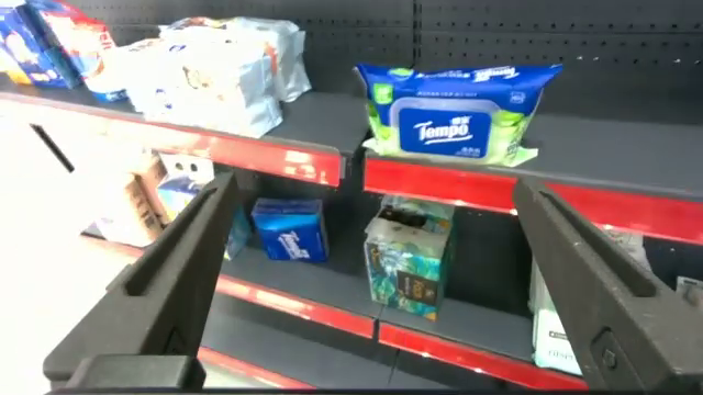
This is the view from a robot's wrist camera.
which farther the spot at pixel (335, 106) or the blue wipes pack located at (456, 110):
The spot at pixel (335, 106).
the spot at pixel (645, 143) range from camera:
0.416 metres.
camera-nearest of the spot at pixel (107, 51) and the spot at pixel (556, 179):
The spot at pixel (556, 179).
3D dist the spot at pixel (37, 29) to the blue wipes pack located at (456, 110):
0.788 metres.
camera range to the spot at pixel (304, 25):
0.708 metres.
